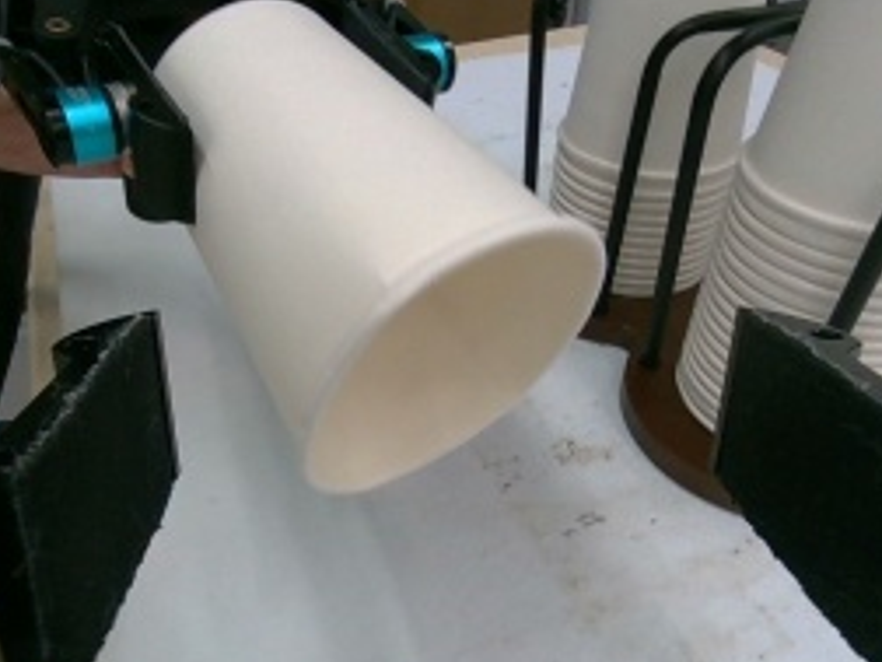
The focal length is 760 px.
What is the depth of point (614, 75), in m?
0.283
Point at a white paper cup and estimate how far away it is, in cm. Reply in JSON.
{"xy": [407, 281], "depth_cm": 11.6}
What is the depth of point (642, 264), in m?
0.318
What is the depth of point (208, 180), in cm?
15.3
